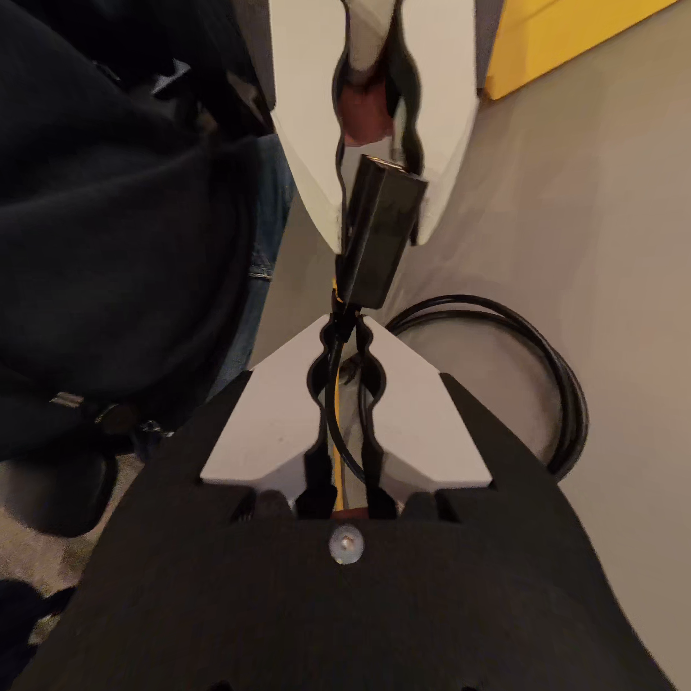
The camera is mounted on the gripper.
| camera range to point [374, 654] | 4 centimeters |
| camera-to-point [684, 405] distance | 15 centimeters |
| the switch located at [381, 231]/point [672, 66] closer to camera | The switch located at [381, 231] |
| more remote of point [164, 202] and point [157, 434] | Point [157, 434] |
| distance from camera to point [8, 21] | 18 centimeters |
| camera depth of point [167, 132] | 26 centimeters |
| point-to-point distance the switch located at [381, 231]–point [157, 434] | 35 centimeters |
